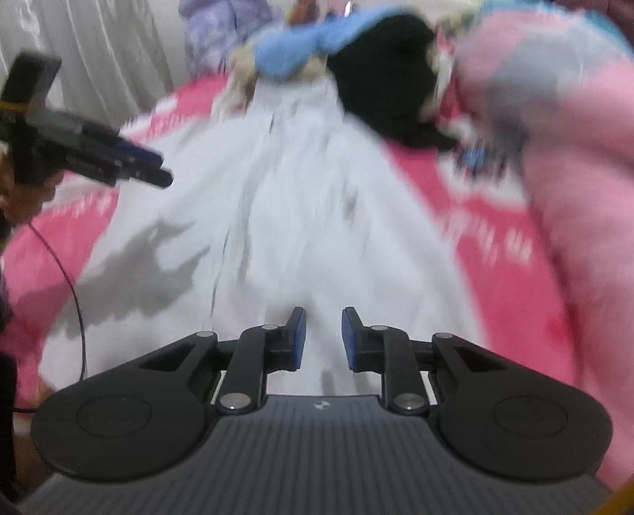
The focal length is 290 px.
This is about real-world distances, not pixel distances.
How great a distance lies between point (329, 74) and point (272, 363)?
547 millimetres

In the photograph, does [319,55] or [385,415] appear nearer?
[385,415]

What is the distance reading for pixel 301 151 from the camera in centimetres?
38.6

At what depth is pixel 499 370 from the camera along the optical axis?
65 millimetres

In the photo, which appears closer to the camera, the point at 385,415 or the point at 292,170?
the point at 385,415

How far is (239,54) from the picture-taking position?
0.488 meters

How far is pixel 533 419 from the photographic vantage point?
0.151ft

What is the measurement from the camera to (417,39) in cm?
38.2

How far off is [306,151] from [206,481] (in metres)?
0.398

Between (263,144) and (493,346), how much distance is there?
0.401 m

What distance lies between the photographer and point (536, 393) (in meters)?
0.054

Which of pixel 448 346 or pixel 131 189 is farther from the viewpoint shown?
pixel 131 189

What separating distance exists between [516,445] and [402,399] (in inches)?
1.12

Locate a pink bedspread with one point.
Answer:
(511,253)

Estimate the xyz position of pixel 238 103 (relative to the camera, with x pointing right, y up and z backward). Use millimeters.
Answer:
(-170, 333, -510)

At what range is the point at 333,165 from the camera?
1.170 feet

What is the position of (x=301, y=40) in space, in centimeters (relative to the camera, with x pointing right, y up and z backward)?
(-4.1, 42.7, -42.8)

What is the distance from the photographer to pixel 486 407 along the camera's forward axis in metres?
0.053
